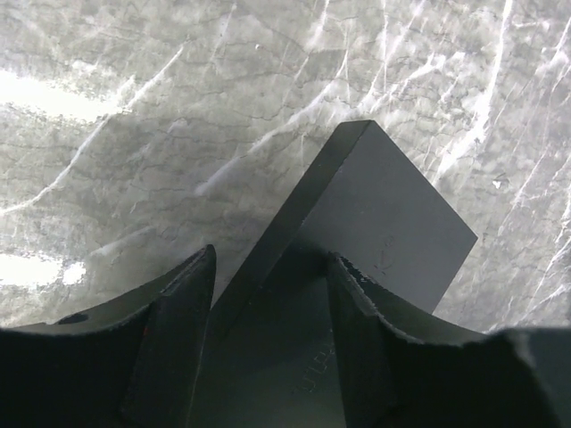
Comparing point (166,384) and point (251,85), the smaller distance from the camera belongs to point (166,384).
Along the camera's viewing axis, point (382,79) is 17.7cm out.
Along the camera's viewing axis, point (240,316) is 14.1cm out.
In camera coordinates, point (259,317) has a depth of 14.4cm.
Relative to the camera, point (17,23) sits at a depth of 11.3cm.
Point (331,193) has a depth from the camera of 14.9cm.
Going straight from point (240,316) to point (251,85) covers 9.7cm.
